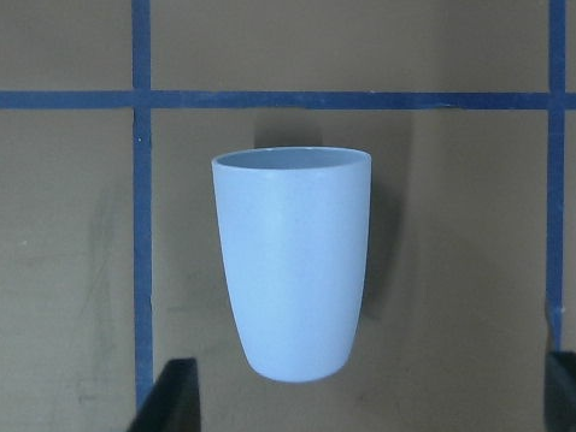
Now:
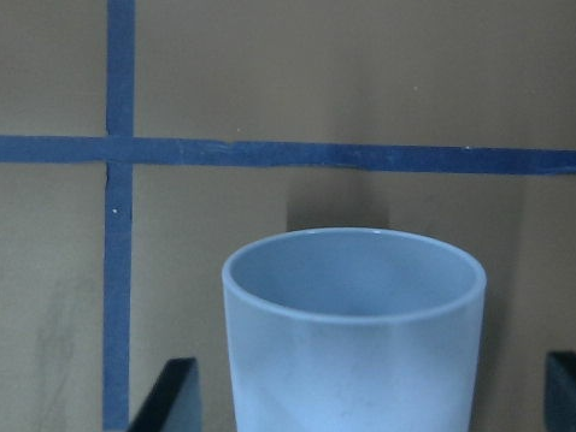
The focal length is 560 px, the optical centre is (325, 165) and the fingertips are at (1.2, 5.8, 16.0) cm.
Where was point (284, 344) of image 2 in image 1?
[249, 191]
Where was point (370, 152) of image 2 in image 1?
[308, 96]
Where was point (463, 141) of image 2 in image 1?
[369, 87]
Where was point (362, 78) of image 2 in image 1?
[301, 47]
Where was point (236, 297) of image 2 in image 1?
[220, 169]
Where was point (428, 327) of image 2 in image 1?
[333, 181]
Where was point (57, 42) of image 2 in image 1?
[98, 28]
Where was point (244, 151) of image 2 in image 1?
[224, 97]
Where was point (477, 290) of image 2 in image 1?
[365, 162]
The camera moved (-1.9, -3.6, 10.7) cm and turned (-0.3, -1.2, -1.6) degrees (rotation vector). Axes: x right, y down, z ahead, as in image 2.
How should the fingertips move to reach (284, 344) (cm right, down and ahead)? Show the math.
Same point in image 1: (249, 191)
Lens distortion: small
Without the rotation = (249, 191) rotated by (0.3, 1.2, 1.6) degrees = (260, 186)
Shift in y = 186 - 344 = -158 px
Pixels from centre = 186 - 165 = 21 px
Depth = (focal length × move down - pixels from centre × move ahead) / shift = (560 × (-3.6) - 21 × 10.7) / (-158) = (-2016 - 224.7) / (-158) = -2240.7 / (-158) = 14.2 cm
Right of the camera = (x - centre x) × depth / focal length = (284 - 325) × 14.2 / 560 = -1.0 cm
Down from the camera = (y - centre y) × depth / focal length = (344 - 165) × 14.2 / 560 = 4.5 cm
Offset = (right, down, depth) - fingertips = (-1.0, 4.5, 14.2) - (1.2, 5.8, 16.0) = (-2.2, -1.3, -1.8) cm
Would the fingertips close on that exact spot? maybe
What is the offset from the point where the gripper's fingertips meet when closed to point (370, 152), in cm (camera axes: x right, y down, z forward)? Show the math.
Same point in image 1: (308, 96)
Lens distortion: small
Without the rotation = (308, 96) rotated by (0.3, 1.2, 1.6) degrees = (322, 93)
Shift in y = 93 - 152 = -59 px
Pixels from centre = 93 - 165 = -72 px
Depth = (focal length × move down - pixels from centre × move ahead) / shift = (560 × (-3.6) - (-72) × 10.7) / (-59) = (-2016 - (-770.4)) / (-59) = -1245.6 / (-59) = 21.1 cm
Right of the camera = (x - centre x) × depth / focal length = (370 - 325) × 21.1 / 560 = 1.7 cm
Down from the camera = (y - centre y) × depth / focal length = (152 - 165) × 21.1 / 560 = -0.5 cm
Offset = (right, down, depth) - fingertips = (1.7, -0.5, 21.1) - (1.2, 5.8, 16.0) = (0.5, -6.3, 5.1) cm
Would the fingertips close on that exact spot? no
